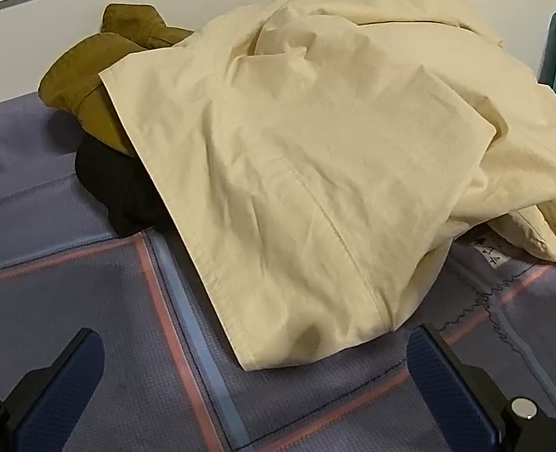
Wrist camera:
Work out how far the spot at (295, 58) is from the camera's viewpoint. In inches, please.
8.3 inches.
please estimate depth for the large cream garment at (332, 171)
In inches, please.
6.9 inches.
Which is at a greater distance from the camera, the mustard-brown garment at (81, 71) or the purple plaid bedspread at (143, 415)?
The mustard-brown garment.
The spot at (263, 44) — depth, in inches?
8.7 inches.
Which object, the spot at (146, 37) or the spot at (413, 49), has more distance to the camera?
The spot at (146, 37).
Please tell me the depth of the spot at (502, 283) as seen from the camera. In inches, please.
8.2 inches.
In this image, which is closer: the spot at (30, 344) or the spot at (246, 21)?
The spot at (30, 344).
